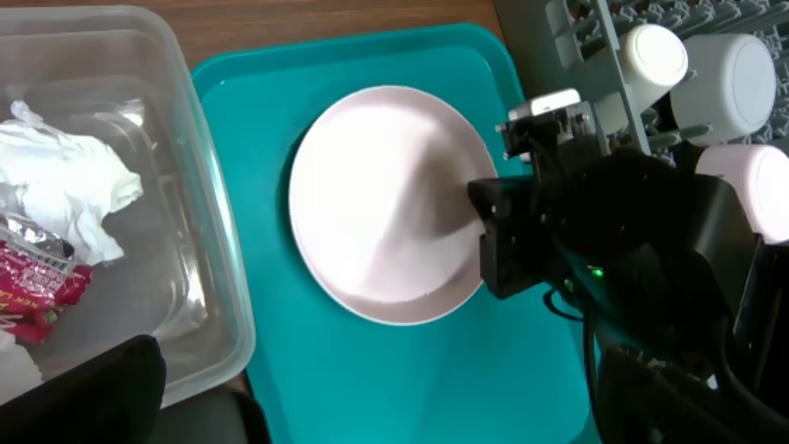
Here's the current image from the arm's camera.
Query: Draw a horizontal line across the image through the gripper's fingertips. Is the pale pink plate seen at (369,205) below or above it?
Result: Above.
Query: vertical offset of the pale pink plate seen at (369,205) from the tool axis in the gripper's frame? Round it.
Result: Down by 4 inches.
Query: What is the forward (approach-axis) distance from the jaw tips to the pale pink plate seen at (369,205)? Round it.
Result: 10 inches.
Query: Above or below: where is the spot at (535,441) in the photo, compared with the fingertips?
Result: Below.
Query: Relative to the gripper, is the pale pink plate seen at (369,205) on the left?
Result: Yes.
